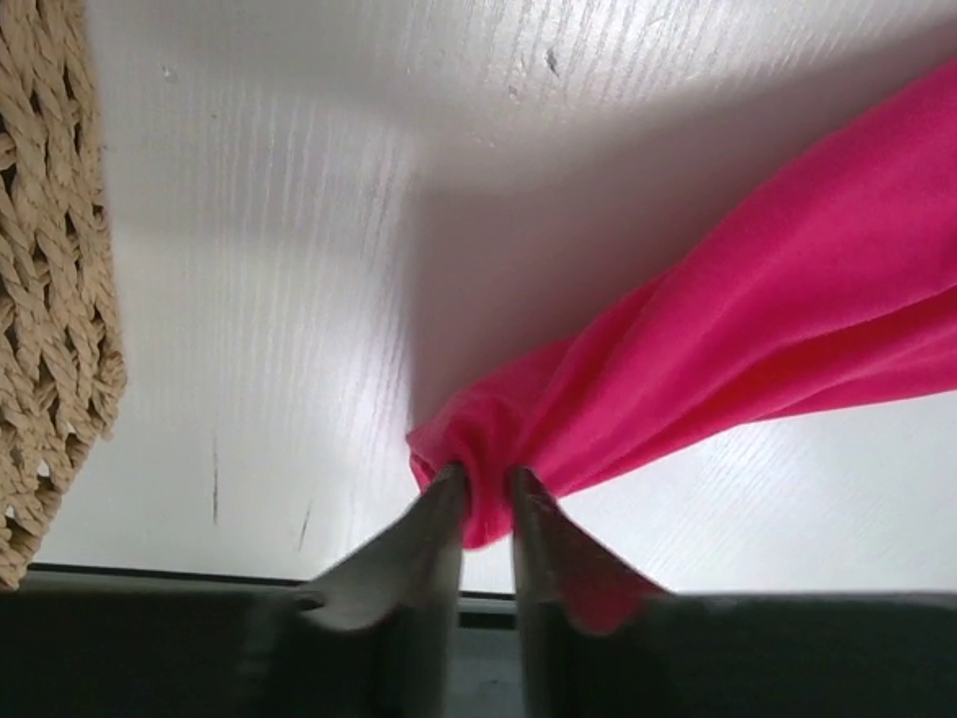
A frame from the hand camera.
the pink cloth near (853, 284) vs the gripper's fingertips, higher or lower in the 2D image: Higher
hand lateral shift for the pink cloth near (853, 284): Right by 0.117 m
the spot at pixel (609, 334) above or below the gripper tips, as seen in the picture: Above
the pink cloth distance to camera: 0.203 m
